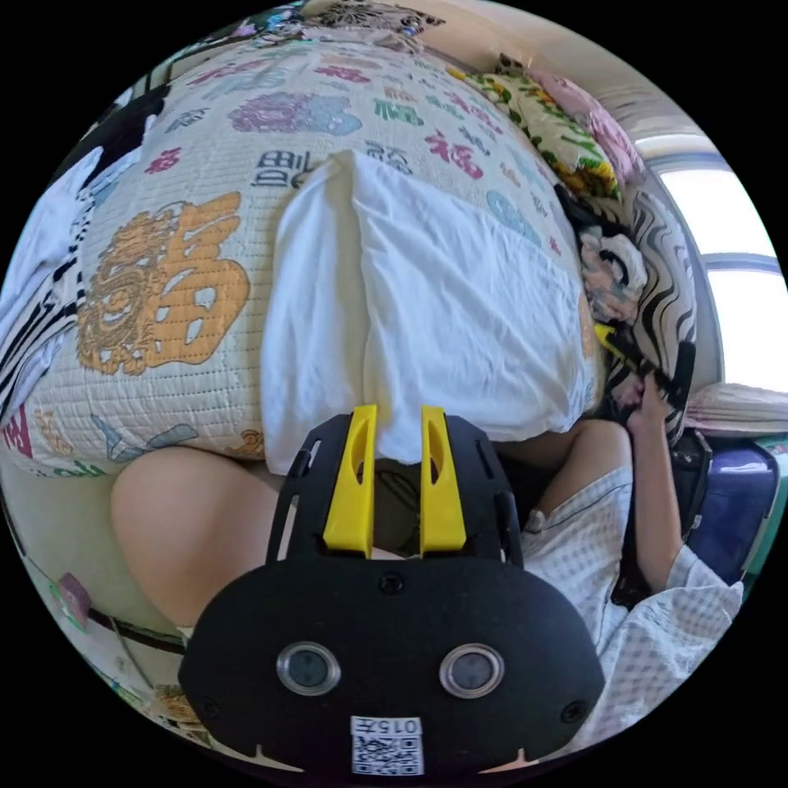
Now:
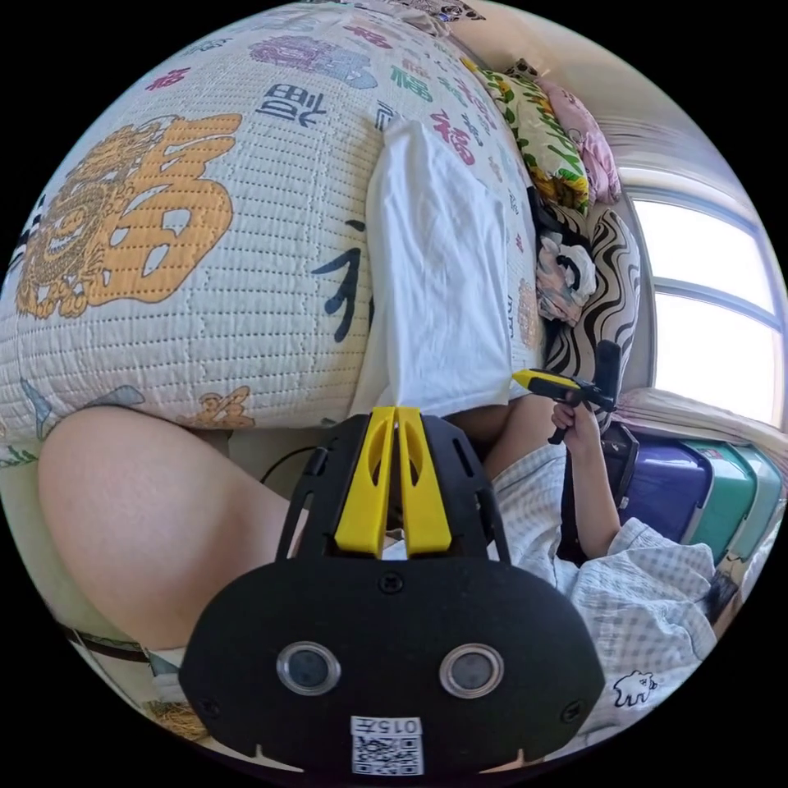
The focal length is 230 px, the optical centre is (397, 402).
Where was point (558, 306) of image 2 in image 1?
[612, 306]
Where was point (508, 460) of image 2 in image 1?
[571, 489]
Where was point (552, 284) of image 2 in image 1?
[600, 283]
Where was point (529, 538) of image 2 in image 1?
[581, 576]
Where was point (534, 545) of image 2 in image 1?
[589, 585]
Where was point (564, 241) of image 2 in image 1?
[604, 234]
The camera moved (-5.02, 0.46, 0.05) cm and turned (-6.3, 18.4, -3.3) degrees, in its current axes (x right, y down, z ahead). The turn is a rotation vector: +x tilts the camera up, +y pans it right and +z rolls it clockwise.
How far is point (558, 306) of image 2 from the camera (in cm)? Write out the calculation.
Same point in image 1: (612, 306)
Lens distortion: too large to triangulate
Depth ≈ 58.1 cm
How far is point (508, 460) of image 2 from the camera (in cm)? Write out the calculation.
Same point in image 1: (571, 489)
Lens distortion: too large to triangulate
Depth ≈ 46.3 cm
